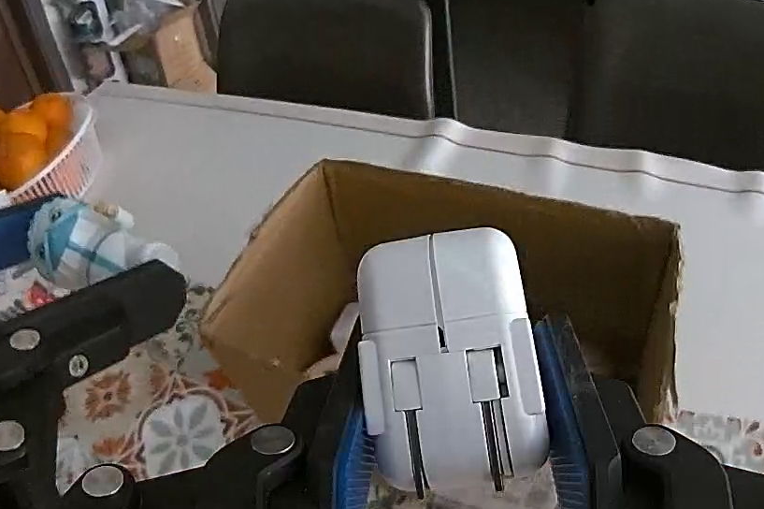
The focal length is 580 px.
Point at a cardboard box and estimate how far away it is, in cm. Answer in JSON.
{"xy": [600, 268], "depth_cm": 34.4}
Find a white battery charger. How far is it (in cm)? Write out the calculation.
Location: (454, 407)
Edge pixels: (362, 375), (534, 352)
Size in pixels = √((534 - 362)² + (375 - 352)²) = 174 px
Real size ≈ 2.7 cm
Distance = focal length · real size / size in pixels = 580 · 2.7 / 174 = 9.0 cm
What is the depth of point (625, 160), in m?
0.596
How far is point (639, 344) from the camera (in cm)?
37.4
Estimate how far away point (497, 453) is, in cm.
8.0
